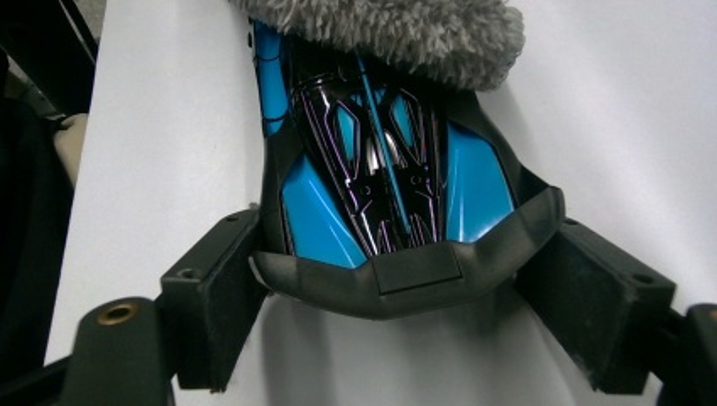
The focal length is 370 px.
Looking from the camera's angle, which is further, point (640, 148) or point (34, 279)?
point (34, 279)

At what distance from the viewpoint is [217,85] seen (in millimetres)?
150

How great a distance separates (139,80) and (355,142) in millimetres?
125

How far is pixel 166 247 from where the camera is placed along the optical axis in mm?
119

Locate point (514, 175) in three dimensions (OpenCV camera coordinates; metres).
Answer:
(0.033, -0.006, 0.077)

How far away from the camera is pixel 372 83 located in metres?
0.087

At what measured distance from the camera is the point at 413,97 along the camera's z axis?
0.283ft

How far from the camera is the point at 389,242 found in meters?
0.072

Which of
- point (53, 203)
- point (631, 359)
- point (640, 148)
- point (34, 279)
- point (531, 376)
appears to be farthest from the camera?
point (53, 203)

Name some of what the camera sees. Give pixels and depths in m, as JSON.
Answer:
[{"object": "car", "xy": [372, 170], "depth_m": 0.080}]

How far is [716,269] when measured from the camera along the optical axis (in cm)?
10.1

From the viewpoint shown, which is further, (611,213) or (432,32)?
(611,213)

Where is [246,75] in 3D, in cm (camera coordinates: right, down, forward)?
(-4.6, -5.3, 15.2)

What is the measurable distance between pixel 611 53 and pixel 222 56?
0.513 ft

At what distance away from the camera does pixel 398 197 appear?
7.6cm

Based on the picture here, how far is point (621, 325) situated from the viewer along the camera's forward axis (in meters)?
0.061

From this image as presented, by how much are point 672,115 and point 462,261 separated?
11.4cm
